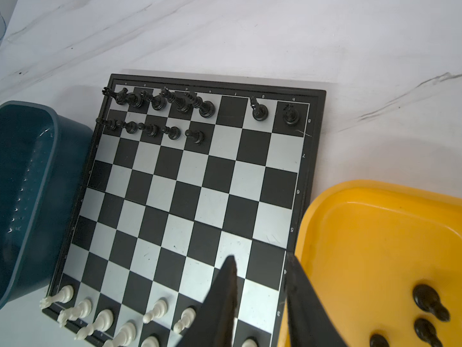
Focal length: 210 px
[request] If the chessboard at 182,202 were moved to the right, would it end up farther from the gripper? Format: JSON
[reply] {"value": false}
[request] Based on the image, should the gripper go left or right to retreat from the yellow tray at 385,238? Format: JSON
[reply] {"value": "left"}
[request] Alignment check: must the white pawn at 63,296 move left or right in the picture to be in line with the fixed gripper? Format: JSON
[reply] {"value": "right"}
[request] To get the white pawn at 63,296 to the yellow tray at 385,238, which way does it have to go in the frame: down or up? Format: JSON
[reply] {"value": "up"}
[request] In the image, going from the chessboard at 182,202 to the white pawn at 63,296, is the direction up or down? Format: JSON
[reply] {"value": "down"}
